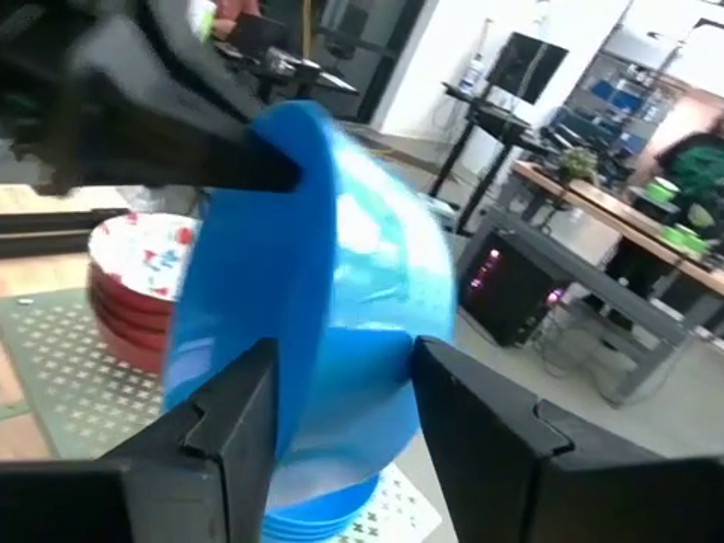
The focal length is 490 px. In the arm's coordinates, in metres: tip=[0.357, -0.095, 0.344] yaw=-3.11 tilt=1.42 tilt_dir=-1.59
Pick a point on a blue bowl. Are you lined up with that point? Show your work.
Blue bowl: pixel (319, 272)
Spot straight below the gripper: (351, 354)
Error right in the image ~ -0.014 m
Error up in the image ~ 0.002 m
Image right, in the arm's axes = (cos(yaw), sin(yaw)) = (cos(-3.11), sin(-3.11)) = (-1.000, -0.032)
Image up, in the arm's axes = (-sin(yaw), cos(yaw)) = (0.032, -1.000)
Move = error right * image right + error up * image up = -0.014 * (-1.000, -0.032) + 0.002 * (0.032, -1.000) = (0.014, -0.002) m
Target = tip + move = (0.357, -0.095) + (0.014, -0.002) = (0.371, -0.097) m
Distance to move = sqrt(0.014**2 + (-0.002)**2) = 0.014 m
Lined up (within 0.02 m)? 0.014 < 0.02, so yes
